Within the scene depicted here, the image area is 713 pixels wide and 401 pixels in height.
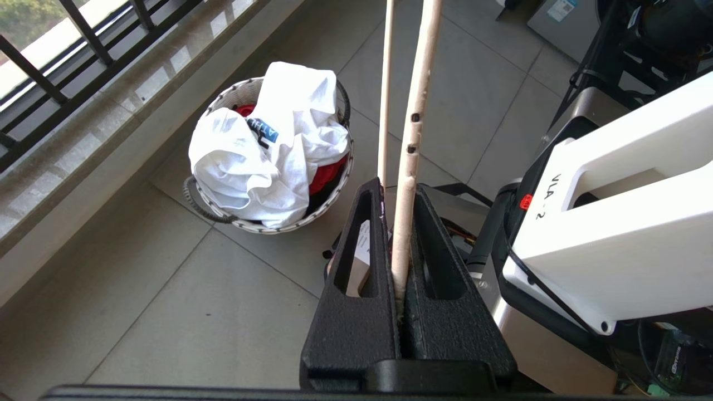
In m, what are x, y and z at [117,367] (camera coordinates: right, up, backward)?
(-0.610, -0.415, -0.915)

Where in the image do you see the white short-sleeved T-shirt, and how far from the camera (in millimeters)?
(267,156), 759 millimeters

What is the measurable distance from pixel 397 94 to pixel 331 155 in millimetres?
638

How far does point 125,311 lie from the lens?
0.951 meters

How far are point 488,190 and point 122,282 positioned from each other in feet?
3.804

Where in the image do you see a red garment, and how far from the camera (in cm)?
(328, 172), 81.2 cm

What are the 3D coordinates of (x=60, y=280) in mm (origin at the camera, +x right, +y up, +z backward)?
(-767, -198, -933)

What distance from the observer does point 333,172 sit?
81.7 cm

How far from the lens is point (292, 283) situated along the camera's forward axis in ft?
3.475

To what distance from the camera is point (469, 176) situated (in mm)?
1276

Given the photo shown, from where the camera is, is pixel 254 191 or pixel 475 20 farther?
pixel 475 20

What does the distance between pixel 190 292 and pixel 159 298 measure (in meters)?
0.078

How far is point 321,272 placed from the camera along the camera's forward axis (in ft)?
3.565

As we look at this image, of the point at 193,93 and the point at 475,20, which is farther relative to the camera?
the point at 475,20

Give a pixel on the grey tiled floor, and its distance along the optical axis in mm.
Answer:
(184, 301), 988 mm

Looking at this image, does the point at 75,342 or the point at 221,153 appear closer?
the point at 221,153

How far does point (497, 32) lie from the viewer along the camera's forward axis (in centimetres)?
148.0

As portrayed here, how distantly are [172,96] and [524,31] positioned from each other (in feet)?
4.537

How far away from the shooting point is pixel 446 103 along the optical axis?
133.6 cm

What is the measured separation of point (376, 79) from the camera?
130.8cm
